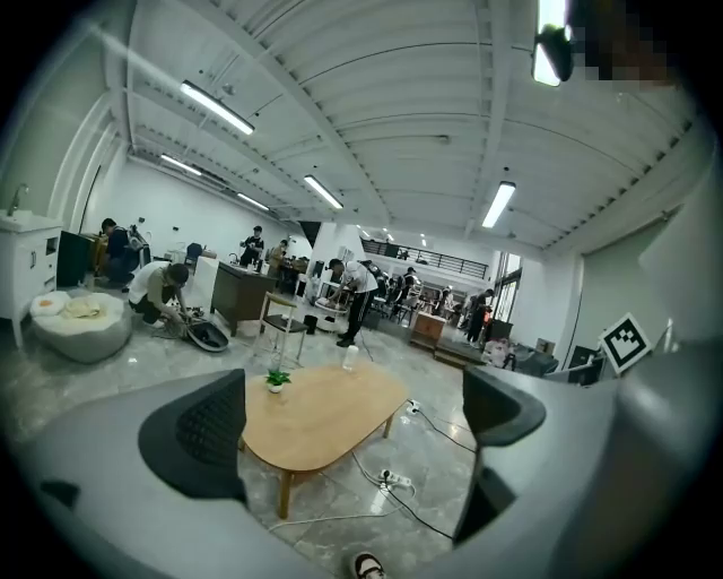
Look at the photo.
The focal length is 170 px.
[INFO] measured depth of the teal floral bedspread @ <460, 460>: teal floral bedspread not visible
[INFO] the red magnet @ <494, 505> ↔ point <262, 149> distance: can't see any red magnet
